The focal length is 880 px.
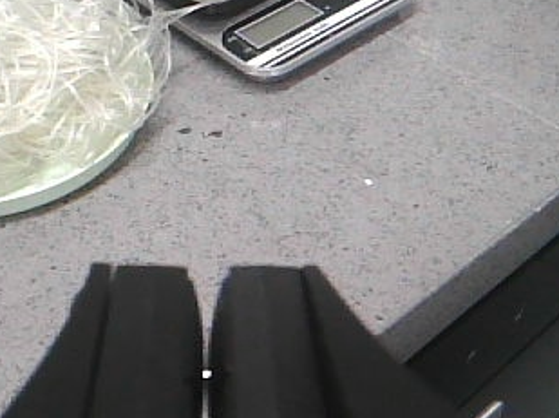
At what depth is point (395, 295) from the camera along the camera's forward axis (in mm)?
409

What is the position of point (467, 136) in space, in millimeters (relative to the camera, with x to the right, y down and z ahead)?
(101, -39, 487)

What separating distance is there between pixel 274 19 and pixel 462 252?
18.6 centimetres

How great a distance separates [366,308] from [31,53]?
20.6 centimetres

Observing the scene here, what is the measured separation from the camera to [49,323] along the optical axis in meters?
0.39

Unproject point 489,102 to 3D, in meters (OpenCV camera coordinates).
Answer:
(0.118, -0.061, 0.508)

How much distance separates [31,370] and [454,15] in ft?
1.14

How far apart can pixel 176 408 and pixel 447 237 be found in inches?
14.12

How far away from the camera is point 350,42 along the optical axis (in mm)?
547

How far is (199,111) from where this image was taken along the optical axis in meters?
0.50

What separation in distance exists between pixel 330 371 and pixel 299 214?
350 mm

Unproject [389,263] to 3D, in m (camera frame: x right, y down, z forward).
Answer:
(0.051, 0.025, 0.422)

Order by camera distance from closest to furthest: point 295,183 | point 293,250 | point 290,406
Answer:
point 290,406, point 293,250, point 295,183

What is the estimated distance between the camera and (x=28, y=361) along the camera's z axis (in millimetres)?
379

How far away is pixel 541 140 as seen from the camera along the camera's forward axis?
0.49m

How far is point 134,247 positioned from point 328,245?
0.09 meters

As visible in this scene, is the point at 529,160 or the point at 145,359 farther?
the point at 529,160

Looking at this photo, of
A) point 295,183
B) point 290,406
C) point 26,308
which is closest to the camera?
point 290,406

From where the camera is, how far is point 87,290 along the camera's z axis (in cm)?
10.6

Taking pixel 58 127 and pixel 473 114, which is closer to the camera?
pixel 58 127

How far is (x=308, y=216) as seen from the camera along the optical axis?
0.44 meters

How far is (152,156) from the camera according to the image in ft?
1.54

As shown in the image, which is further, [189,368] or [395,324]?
[395,324]
